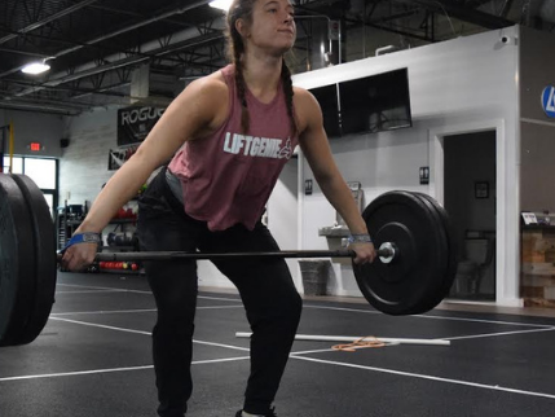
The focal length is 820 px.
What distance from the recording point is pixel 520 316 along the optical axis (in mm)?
6115

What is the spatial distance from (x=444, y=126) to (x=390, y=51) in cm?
125

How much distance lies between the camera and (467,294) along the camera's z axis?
8.40m

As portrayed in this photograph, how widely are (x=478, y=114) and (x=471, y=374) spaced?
4444 millimetres

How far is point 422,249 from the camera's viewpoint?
8.19 feet

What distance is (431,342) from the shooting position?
161 inches

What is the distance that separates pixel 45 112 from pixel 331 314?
12672mm

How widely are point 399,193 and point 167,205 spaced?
0.87 m

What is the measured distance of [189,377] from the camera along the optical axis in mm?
1944

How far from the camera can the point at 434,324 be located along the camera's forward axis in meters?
5.33

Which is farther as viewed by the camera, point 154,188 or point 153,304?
point 153,304

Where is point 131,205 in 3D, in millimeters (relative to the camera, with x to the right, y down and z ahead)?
(-2694, -59, 14920)

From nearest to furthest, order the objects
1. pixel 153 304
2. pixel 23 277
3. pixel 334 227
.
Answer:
pixel 23 277
pixel 153 304
pixel 334 227

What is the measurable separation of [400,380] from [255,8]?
1.68 meters

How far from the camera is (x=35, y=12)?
10555 mm

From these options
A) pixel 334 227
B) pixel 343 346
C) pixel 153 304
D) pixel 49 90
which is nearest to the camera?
pixel 343 346

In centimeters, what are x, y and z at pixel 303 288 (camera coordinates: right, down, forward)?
(27, 84, 869)

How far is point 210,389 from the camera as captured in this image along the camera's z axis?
2839mm

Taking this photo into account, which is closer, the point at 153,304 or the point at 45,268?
the point at 45,268

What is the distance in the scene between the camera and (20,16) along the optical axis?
11066mm

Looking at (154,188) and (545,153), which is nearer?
(154,188)

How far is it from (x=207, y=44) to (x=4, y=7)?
3.15 meters

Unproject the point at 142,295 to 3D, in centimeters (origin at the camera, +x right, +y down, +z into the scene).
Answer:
(-131, 85, 789)
